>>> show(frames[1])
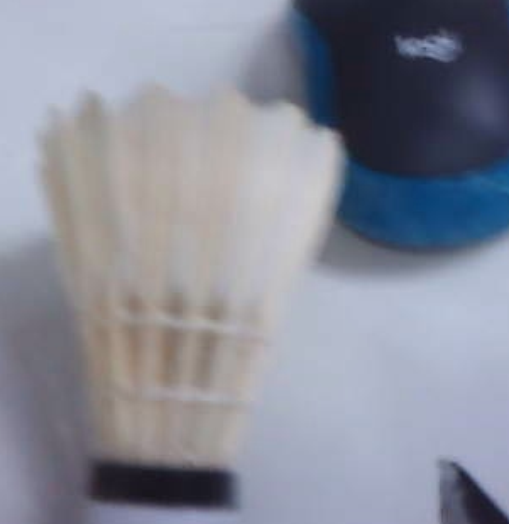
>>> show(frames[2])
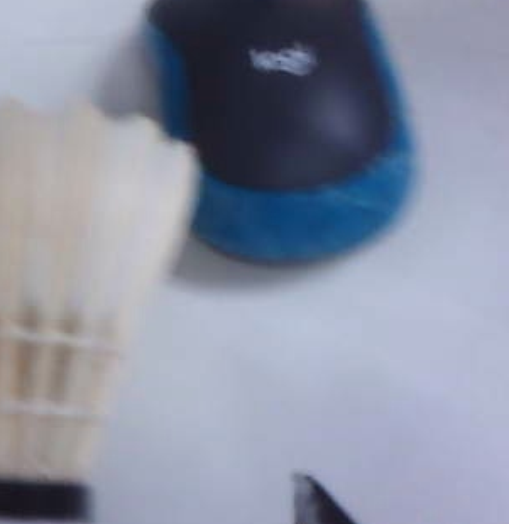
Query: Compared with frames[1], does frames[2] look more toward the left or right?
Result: right
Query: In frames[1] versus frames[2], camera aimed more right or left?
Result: left
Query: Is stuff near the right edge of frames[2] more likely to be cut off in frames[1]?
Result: yes
